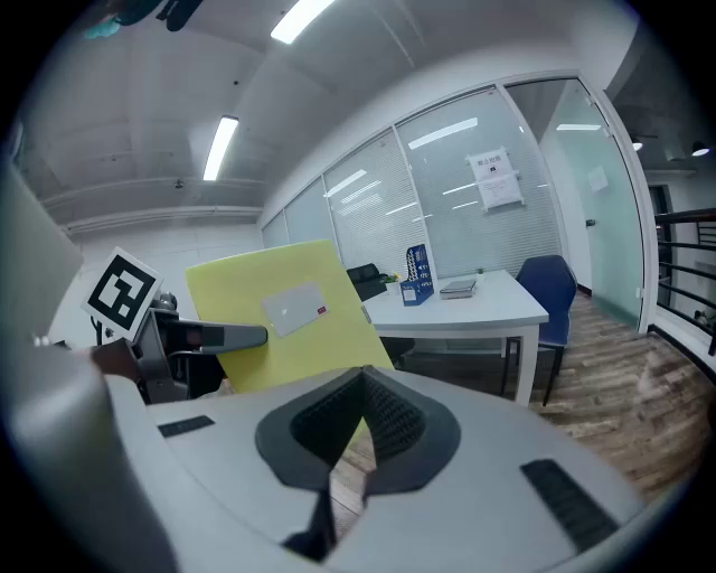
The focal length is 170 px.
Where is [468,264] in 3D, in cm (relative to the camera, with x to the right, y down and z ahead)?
(88.1, -16.8, 124.7)

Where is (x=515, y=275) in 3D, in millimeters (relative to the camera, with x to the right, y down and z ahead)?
(1193, -72, 1038)

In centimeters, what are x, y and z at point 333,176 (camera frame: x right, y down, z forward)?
(-33.4, -136.2, 188.7)

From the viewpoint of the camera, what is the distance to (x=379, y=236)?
66.48 inches

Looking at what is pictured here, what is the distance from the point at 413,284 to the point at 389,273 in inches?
36.72

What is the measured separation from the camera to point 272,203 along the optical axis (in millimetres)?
2784

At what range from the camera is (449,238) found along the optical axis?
51.14 inches

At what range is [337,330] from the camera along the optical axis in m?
0.27

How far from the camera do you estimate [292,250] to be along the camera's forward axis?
0.25 metres

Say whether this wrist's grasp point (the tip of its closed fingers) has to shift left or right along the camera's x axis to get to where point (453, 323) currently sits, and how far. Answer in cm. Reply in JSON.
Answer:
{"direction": "right", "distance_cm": 30.8}

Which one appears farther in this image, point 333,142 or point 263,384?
point 333,142

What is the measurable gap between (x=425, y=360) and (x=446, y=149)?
1.99 metres

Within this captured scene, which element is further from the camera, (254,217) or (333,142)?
(254,217)

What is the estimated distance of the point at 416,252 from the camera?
961 millimetres

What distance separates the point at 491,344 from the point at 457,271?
77.2cm

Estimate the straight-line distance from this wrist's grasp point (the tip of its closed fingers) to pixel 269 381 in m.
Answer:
0.14

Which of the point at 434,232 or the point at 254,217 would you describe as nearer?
the point at 434,232

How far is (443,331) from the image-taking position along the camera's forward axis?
1.736ft

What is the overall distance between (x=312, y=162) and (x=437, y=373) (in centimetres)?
295.8

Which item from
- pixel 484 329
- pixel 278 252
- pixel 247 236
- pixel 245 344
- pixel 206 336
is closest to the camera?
pixel 206 336

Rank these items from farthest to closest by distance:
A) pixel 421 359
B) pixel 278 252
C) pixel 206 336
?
pixel 421 359, pixel 278 252, pixel 206 336

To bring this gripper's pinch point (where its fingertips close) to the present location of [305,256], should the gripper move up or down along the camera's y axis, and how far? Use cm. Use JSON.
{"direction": "up", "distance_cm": 9.9}

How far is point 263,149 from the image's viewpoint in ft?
7.57

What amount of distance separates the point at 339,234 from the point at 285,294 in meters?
1.91

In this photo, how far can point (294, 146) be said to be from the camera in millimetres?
2178

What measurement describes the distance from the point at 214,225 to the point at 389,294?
3753mm

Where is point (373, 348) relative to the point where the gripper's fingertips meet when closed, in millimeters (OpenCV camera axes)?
(30, 67, 201)
